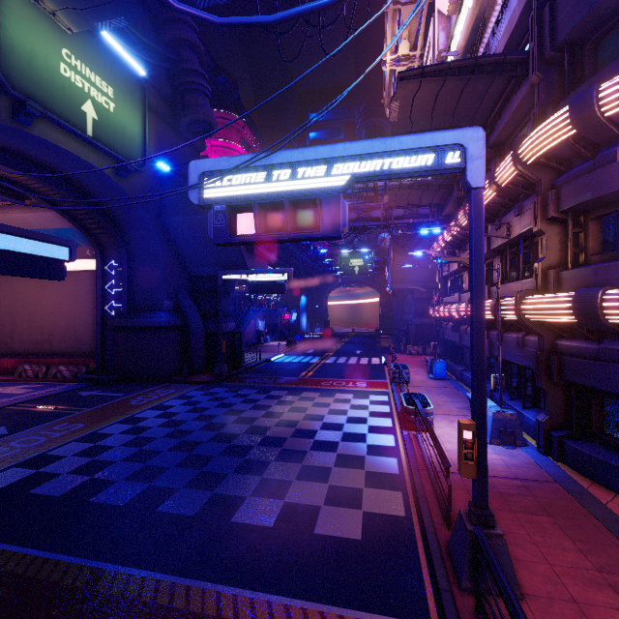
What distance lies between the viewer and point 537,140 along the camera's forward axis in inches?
336

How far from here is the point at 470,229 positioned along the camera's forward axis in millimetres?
5129

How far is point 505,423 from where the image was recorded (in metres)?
9.92

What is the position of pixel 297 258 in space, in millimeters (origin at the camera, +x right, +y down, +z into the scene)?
(-1742, -7316, 44594)

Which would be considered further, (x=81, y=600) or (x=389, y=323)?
(x=389, y=323)

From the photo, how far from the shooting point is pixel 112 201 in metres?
18.8

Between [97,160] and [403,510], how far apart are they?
20.2 m

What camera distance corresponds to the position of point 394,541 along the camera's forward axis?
237 inches

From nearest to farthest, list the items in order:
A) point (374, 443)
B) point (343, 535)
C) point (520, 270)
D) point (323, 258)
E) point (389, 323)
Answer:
point (343, 535) < point (374, 443) < point (520, 270) < point (323, 258) < point (389, 323)

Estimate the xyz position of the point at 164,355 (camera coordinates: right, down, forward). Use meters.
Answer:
(-9.57, 3.04, 20.48)

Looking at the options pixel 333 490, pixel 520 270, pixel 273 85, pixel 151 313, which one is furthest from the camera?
pixel 273 85

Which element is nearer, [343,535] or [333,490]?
[343,535]

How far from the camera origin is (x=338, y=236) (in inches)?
215

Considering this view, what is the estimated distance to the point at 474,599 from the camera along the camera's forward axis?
15.0 feet

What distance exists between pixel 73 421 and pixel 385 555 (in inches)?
527

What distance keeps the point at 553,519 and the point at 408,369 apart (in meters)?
12.3

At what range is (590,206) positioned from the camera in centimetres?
803

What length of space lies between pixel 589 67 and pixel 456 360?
17.1m

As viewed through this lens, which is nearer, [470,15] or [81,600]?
[81,600]

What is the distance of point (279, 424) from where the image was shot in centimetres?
1244

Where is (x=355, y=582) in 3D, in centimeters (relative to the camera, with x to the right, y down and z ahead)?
(75, 449, 509)

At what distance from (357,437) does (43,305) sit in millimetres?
25228

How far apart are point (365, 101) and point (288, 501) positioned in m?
81.3
